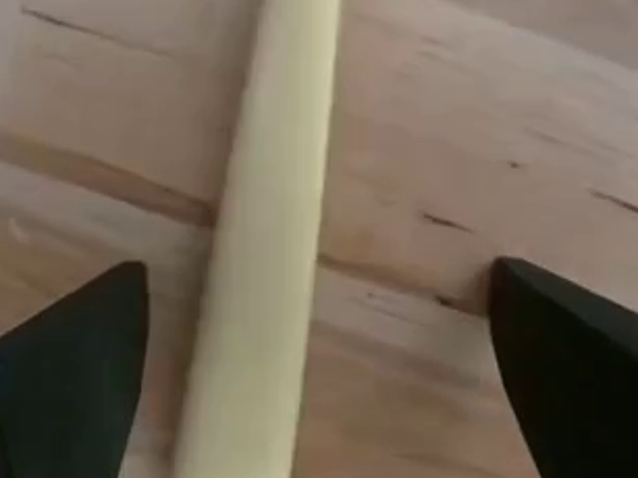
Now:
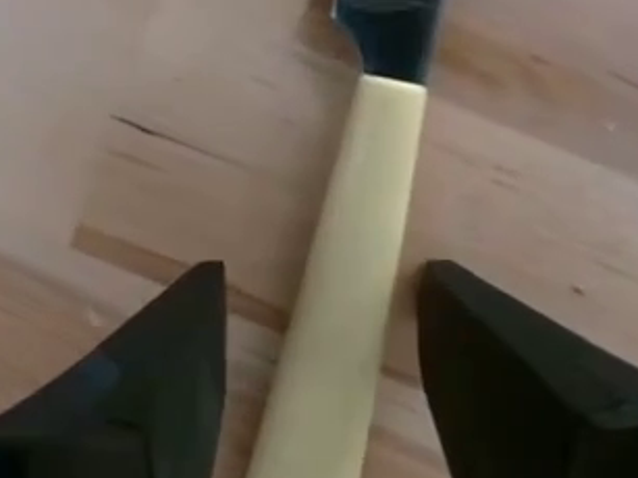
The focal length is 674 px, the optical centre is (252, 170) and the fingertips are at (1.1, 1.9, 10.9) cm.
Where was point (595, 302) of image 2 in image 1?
[532, 176]
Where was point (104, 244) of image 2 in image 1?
[24, 150]
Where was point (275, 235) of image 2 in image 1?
[199, 126]
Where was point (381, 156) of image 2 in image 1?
[300, 28]
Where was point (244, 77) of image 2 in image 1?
out of view
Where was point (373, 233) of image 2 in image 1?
[297, 112]
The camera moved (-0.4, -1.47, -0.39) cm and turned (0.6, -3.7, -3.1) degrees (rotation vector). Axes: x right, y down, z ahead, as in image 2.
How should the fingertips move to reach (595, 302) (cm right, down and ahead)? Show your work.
Same point in image 1: (532, 176)
Lens distortion: small
Without the rotation = (532, 176) rotated by (-0.6, 3.7, 3.1) degrees = (584, 200)
Parallax in y = 200 − 302 = -102 px
Pixels from centre = 200 − 170 = 30 px
Depth = (focal length × move down − pixels from centre × move ahead) / parallax = (674 × (-1.47) − 30 × (-0.39)) / (-102) = (-990.78 − (-11.7)) / (-102) = -979.08 / (-102) = 9.6 cm
Right of the camera = (x − centre x) × depth / focal length = (595 − 252) × 9.6 / 674 = 4.9 cm
Down from the camera = (y − centre y) × depth / focal length = (302 − 170) × 9.6 / 674 = 1.9 cm
From the fingertips = (right, down, depth) − fingertips = (4.9, 1.9, 9.6) − (1.1, 1.9, 10.9) = (3.8, 0.0, -1.3) cm
Between the fingers? maybe
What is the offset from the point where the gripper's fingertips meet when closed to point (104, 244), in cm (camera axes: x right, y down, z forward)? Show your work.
Same point in image 1: (24, 150)
Lens distortion: small
Without the rotation = (24, 150) rotated by (-0.6, 3.7, 3.1) degrees = (73, 146)
Parallax in y = 146 − 244 = -98 px
Pixels from centre = 146 − 170 = -24 px
Depth = (focal length × move down − pixels from centre × move ahead) / parallax = (674 × (-1.47) − (-24) × (-0.39)) / (-98) = (-990.78 − 9.36) / (-98) = -1000.14 / (-98) = 10.2 cm
Right of the camera = (x − centre x) × depth / focal length = (104 − 252) × 10.2 / 674 = -2.2 cm
Down from the camera = (y − centre y) × depth / focal length = (244 − 170) × 10.2 / 674 = 1.1 cm
From the fingertips = (right, down, depth) − fingertips = (-2.2, 1.1, 10.2) − (1.1, 1.9, 10.9) = (-3.3, -0.8, -0.7) cm
Between the fingers? maybe
